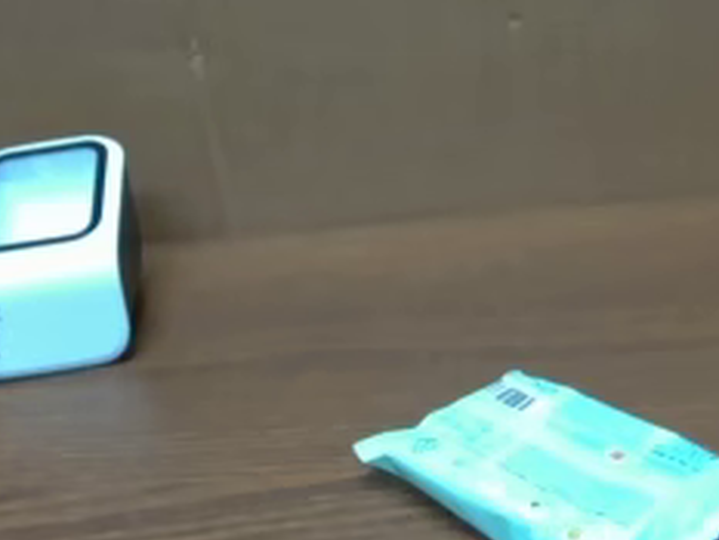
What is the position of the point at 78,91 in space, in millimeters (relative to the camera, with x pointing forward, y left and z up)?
(628, 177, 113)

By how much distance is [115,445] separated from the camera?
18.01 inches

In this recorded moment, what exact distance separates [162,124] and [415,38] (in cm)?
16.9

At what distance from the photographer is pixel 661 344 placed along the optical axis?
1.542ft

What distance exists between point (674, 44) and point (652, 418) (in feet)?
0.835

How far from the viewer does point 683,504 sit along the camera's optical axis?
1.118 ft

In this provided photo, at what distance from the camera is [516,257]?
0.570m

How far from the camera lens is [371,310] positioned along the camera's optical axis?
0.540 metres

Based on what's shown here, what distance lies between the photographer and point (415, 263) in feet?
1.902

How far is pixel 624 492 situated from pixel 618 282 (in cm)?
19.6

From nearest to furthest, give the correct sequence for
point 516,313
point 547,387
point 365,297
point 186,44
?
point 547,387, point 516,313, point 365,297, point 186,44

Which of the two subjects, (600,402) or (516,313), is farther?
(516,313)

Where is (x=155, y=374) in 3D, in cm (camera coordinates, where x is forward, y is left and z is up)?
(50.7, 10.3, -5.3)

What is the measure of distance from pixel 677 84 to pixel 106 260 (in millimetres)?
340

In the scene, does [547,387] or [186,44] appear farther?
[186,44]

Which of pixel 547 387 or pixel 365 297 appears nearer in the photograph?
pixel 547 387

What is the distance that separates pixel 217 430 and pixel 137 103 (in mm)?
258

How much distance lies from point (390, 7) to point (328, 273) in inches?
6.28

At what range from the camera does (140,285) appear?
58.8cm

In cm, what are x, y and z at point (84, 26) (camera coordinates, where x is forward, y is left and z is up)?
(60.9, 16.8, 14.9)

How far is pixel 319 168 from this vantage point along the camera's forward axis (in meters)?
0.633

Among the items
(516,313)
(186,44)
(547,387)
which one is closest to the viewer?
(547,387)

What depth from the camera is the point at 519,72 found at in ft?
1.946
